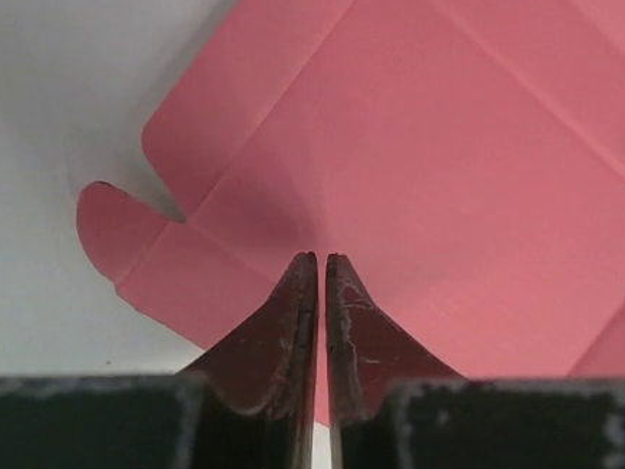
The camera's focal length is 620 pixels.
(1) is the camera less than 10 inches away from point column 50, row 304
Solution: yep
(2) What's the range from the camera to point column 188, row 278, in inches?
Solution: approximately 6 inches
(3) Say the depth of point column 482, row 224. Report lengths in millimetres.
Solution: approximately 166 millimetres
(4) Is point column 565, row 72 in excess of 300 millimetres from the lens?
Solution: nope
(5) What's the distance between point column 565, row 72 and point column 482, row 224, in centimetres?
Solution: approximately 5 centimetres
